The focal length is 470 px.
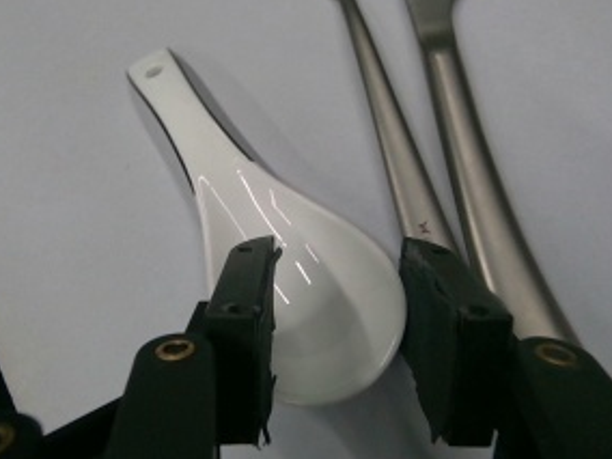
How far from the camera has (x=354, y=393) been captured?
3.98 inches

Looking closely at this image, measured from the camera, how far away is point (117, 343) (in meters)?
0.122

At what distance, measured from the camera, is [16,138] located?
160mm

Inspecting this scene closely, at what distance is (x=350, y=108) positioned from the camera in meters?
0.142

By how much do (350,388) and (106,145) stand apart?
11.0 cm

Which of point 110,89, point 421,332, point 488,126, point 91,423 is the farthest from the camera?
point 110,89

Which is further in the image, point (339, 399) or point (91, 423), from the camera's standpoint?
point (339, 399)

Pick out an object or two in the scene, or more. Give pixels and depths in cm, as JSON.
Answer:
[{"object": "knife", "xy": [468, 143], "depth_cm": 13.0}, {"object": "white ceramic spoon", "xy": [309, 272], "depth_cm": 9.9}, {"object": "steel fork", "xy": [380, 119], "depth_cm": 13.8}]

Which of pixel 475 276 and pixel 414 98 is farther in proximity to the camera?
pixel 414 98

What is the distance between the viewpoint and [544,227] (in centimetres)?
11.9

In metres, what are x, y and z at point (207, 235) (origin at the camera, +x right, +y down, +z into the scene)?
(-0.023, 0.002, 0.109)

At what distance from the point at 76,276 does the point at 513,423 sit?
11.8cm

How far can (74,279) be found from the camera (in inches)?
5.22

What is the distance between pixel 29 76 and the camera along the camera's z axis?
6.77 inches

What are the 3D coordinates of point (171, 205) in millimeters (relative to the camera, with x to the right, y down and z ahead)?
(-40, -7, 138)

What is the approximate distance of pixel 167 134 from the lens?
0.476 ft

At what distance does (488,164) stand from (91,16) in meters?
0.157

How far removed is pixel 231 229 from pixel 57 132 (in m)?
0.091
